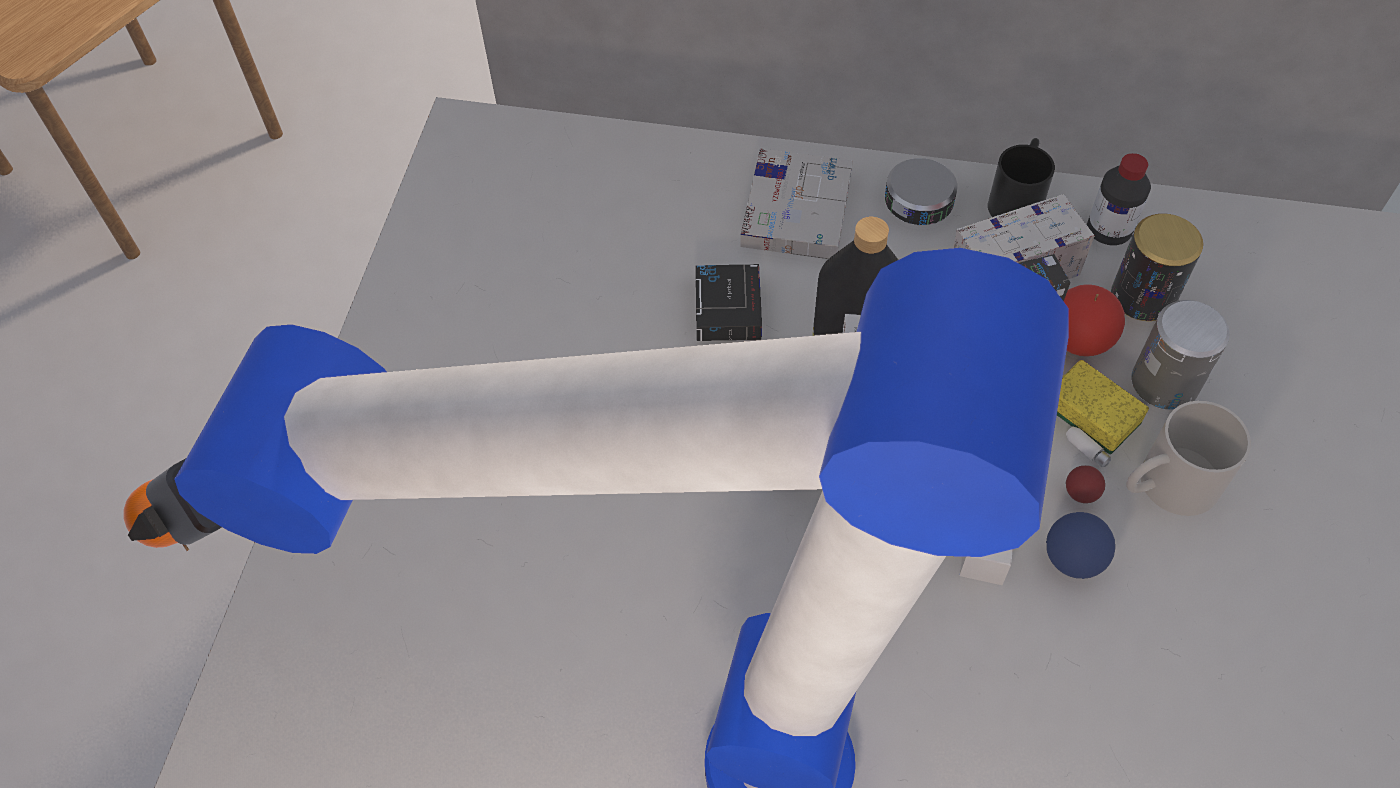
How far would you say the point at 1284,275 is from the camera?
1.516m

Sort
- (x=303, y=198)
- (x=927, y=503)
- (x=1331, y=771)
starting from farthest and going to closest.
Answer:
(x=303, y=198) → (x=1331, y=771) → (x=927, y=503)

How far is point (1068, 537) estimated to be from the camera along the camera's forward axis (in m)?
1.268

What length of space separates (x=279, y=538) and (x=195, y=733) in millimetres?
489

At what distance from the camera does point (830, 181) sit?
5.159 feet

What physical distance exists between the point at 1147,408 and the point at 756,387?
33.83 inches

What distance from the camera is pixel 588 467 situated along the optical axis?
2.323 feet

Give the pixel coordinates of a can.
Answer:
(1179, 354)

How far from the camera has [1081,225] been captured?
146.7 cm

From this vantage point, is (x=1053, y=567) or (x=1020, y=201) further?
(x=1020, y=201)

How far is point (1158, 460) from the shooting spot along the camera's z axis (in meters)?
1.291

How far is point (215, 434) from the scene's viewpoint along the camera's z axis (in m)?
0.811

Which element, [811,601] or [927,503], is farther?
[811,601]

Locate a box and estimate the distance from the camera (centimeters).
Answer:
(728,302), 147.3 centimeters

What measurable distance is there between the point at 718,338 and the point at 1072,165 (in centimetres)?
72.5

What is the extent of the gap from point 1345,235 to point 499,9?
3.799 feet

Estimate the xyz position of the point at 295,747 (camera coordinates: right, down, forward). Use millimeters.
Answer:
(-385, 337, 1228)

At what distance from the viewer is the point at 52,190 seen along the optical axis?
256.1 cm

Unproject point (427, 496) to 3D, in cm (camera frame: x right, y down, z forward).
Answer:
(-16.8, 6.3, 79.3)
